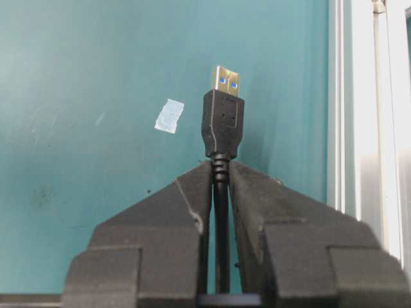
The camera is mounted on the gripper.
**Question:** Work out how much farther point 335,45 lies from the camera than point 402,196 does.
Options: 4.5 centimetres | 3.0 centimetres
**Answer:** 3.0 centimetres

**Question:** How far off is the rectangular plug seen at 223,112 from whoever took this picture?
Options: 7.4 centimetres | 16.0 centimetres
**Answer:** 16.0 centimetres

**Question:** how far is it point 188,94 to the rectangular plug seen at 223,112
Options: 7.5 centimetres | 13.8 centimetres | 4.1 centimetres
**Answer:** 4.1 centimetres

